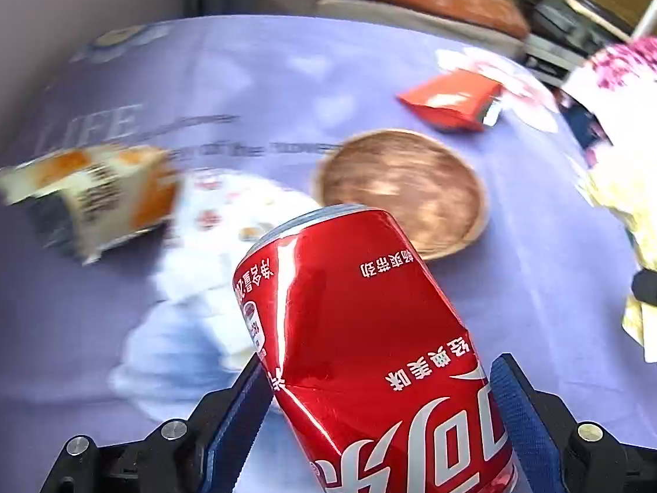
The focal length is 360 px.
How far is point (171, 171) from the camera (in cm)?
16.6
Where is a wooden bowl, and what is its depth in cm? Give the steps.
Position in the image: (403, 193)
Endpoints: (335, 150), (485, 228)
Size in pixels = √((485 − 335)² + (228 − 150)²) = 169 px
Physical size ≈ 10.4 cm
Distance = focal length × physical size ÷ size in pixels = 360 × 10.4 ÷ 169 = 22.2 cm
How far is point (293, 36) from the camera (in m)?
0.313
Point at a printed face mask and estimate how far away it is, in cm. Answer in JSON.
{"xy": [215, 234], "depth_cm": 18.3}
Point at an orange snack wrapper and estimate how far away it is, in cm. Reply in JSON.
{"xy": [93, 199], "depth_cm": 11.9}
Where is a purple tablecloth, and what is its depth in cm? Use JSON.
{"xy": [537, 286], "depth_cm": 24.0}
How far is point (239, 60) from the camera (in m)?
0.275
